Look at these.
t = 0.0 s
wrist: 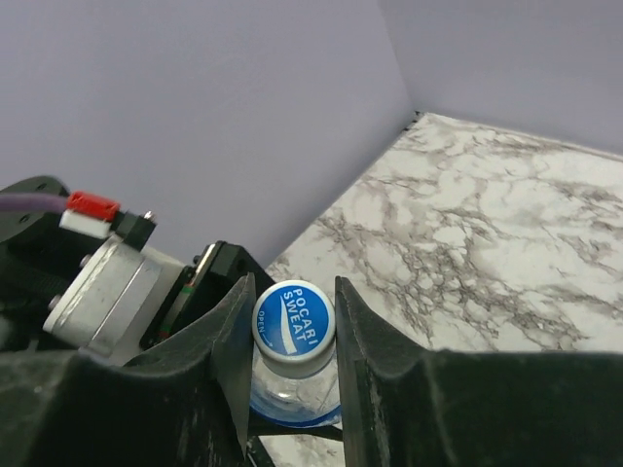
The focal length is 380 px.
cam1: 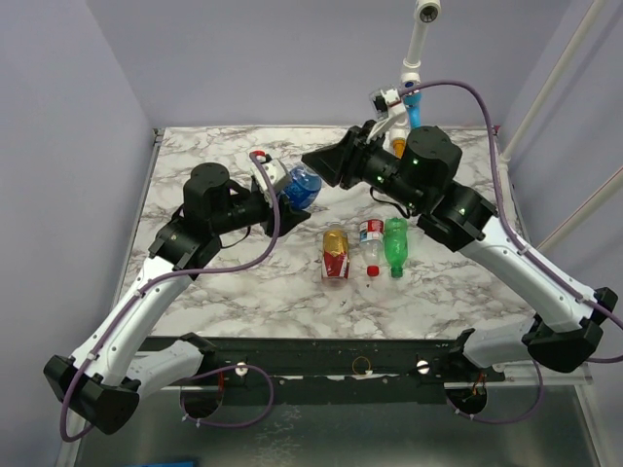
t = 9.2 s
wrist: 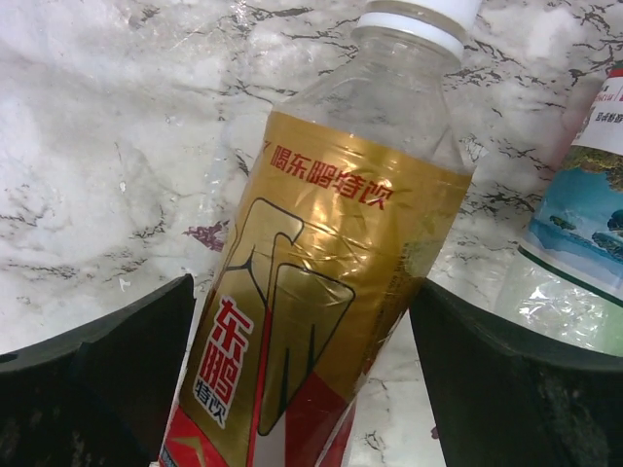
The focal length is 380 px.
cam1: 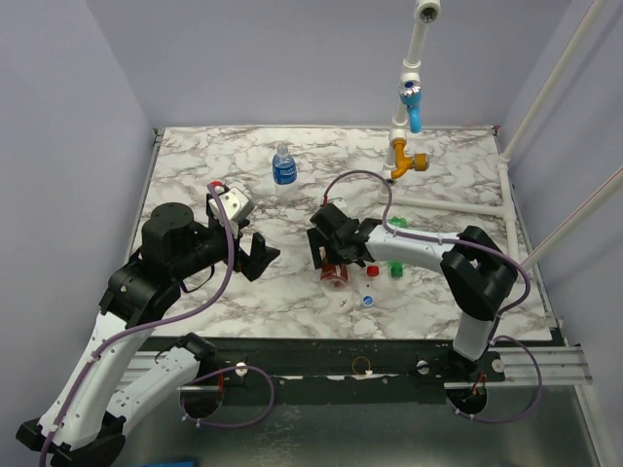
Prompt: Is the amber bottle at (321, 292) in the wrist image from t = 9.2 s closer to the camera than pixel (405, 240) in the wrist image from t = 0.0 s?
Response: Yes

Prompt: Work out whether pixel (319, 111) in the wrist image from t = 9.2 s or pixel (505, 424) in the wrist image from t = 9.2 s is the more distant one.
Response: pixel (319, 111) in the wrist image from t = 9.2 s

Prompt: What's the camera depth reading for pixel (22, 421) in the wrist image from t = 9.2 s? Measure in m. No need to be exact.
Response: 0.06

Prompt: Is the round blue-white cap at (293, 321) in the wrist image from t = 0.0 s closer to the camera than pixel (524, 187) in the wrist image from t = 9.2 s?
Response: Yes

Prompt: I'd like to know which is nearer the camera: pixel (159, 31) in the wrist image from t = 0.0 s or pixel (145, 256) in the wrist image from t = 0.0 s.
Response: pixel (145, 256) in the wrist image from t = 0.0 s

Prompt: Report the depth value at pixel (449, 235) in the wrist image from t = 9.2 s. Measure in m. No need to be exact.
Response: 0.16

